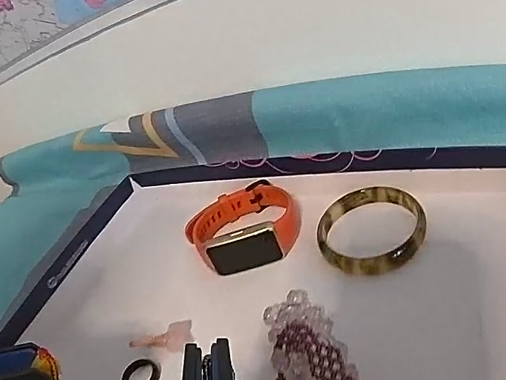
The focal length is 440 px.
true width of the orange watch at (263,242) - 6 centimeters
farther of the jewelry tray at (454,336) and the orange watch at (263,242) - The orange watch
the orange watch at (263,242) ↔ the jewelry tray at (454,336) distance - 11 centimeters
